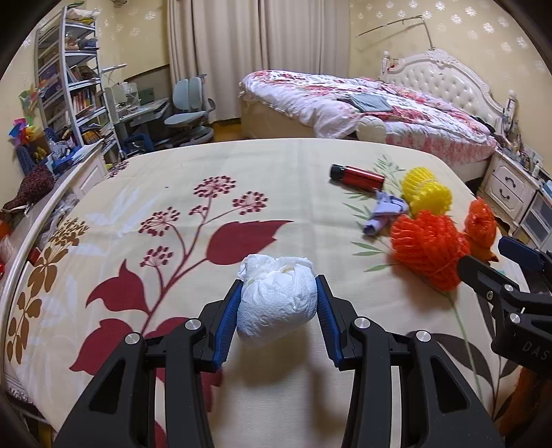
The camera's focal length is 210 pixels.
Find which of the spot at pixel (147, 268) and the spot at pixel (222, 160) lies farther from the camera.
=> spot at pixel (222, 160)
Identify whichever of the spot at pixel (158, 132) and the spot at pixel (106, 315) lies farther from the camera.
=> spot at pixel (158, 132)
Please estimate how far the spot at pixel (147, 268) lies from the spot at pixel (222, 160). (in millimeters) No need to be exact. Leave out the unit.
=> 216
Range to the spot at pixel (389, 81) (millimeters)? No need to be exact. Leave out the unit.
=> 2002
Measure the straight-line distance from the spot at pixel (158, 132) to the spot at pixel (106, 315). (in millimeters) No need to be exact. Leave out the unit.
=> 2759
